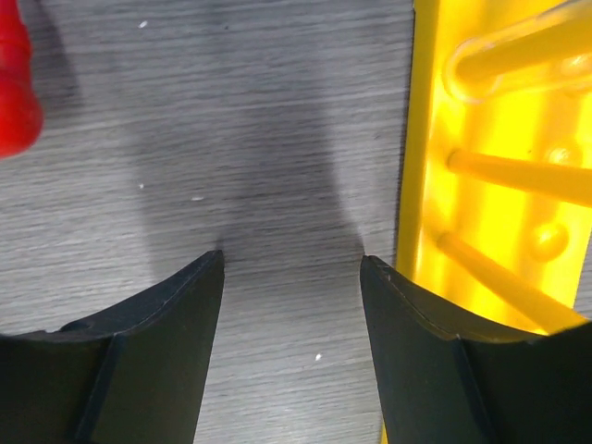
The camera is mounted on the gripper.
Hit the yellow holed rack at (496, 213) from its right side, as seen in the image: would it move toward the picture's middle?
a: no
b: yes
b: yes
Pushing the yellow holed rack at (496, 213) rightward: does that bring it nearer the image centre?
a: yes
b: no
b: no
